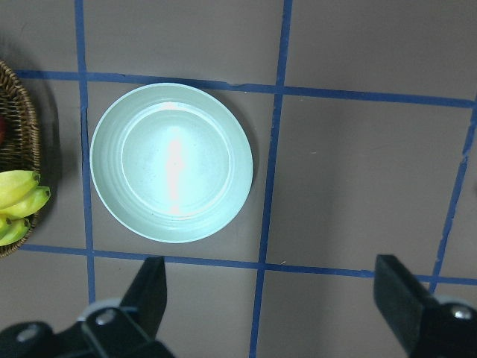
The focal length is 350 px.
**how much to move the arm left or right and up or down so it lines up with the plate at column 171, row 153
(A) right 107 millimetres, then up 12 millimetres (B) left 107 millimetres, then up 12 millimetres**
(B)

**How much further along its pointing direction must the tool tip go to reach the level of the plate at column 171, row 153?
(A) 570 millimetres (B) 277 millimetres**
(B)

